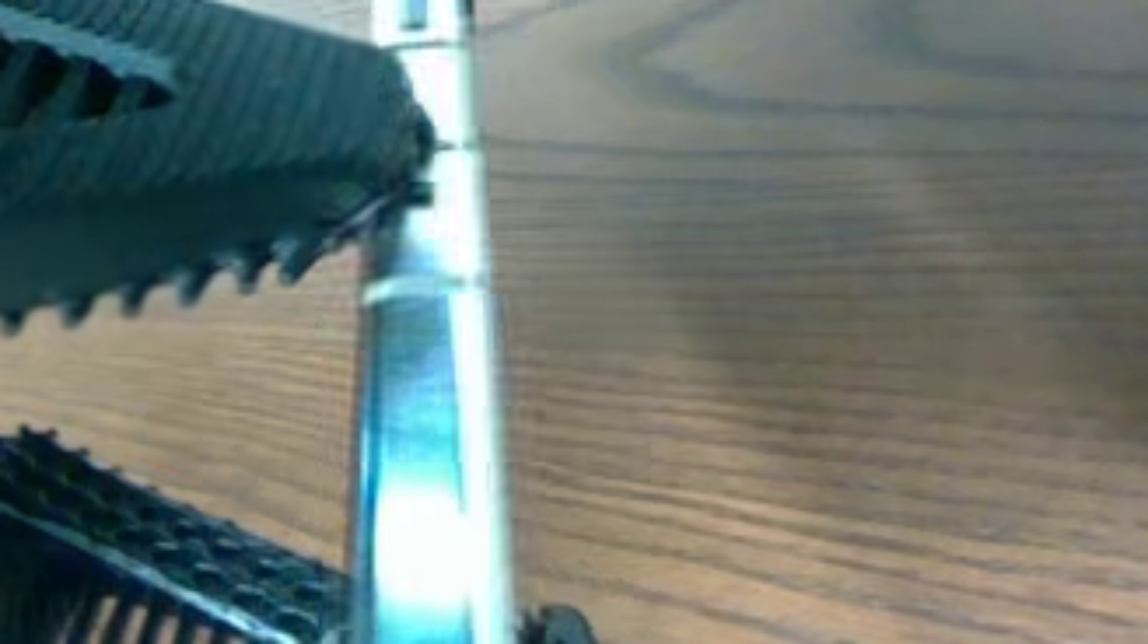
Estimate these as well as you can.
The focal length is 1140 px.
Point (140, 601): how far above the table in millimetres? 170 millimeters.
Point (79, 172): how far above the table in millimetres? 232 millimeters.
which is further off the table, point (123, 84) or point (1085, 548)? Point (123, 84).
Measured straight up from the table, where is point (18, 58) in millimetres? 233 millimeters.
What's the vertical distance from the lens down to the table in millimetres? 261 millimeters.
